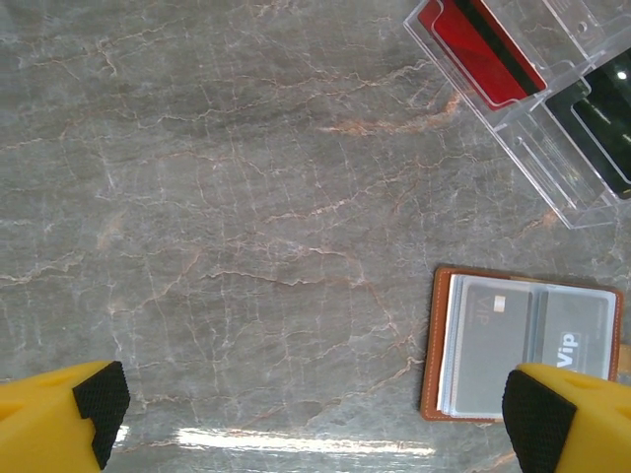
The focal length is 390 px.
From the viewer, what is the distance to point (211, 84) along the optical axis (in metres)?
0.239

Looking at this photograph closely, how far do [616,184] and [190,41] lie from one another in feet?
0.984

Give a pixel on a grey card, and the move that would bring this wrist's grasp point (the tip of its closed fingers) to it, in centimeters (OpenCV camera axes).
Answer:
(577, 340), offset (19.2, 4.0, 18.5)

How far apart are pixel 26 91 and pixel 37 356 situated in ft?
0.494

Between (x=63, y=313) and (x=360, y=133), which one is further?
(x=360, y=133)

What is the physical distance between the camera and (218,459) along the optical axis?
0.782 ft

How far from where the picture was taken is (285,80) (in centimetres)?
24.8

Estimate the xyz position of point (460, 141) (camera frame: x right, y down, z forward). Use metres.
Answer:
(0.106, -0.068, 0.274)

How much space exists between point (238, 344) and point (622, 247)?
0.994ft

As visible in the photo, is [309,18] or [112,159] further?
[309,18]

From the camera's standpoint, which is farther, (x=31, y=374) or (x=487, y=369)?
(x=487, y=369)

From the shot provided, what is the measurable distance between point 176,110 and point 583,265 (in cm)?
31.3

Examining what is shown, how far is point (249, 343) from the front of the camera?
0.797ft

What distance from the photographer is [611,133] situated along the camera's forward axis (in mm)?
248

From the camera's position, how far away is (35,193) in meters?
0.218

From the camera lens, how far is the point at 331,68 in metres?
0.255

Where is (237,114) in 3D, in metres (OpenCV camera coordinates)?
(-0.046, -0.077, 0.242)

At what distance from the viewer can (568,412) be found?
0.237 feet
